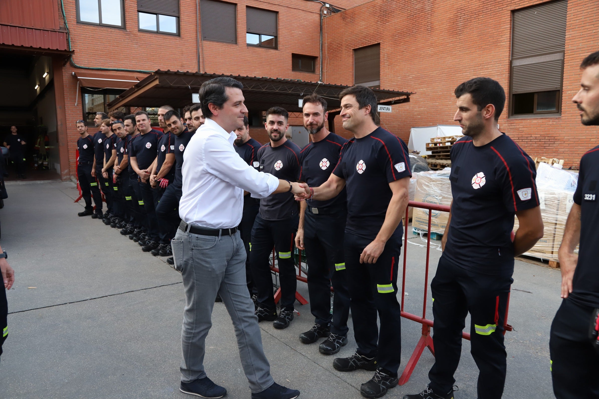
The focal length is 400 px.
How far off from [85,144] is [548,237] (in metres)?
9.69

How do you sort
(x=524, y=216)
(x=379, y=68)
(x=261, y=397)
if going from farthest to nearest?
(x=379, y=68) → (x=261, y=397) → (x=524, y=216)

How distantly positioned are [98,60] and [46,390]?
626 inches

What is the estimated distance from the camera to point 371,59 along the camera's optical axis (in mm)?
20234

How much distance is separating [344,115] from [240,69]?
17.9 metres

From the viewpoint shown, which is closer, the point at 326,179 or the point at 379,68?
the point at 326,179

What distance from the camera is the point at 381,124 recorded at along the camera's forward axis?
1994cm

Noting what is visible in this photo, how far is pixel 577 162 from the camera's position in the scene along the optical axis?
12.8 meters

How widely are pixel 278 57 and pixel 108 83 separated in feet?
28.3

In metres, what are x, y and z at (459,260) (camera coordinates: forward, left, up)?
(2.47, -0.98, -0.37)

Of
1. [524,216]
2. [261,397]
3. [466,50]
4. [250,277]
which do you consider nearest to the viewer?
[524,216]

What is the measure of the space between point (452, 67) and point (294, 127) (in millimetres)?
8190

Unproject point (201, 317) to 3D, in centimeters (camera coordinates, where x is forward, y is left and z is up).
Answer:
(280, 68, -81)

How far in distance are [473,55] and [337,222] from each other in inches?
599

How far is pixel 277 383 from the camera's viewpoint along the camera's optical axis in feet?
10.2

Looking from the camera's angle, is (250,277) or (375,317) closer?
(375,317)

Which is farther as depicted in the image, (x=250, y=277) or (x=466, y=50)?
(x=466, y=50)

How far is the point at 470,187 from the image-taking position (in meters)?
2.40

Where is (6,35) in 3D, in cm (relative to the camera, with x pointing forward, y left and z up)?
(1327, 962, 539)

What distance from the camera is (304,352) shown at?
3.57 m

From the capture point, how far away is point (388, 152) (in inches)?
113

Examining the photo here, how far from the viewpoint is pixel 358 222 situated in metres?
3.07

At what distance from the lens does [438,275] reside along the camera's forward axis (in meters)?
2.64
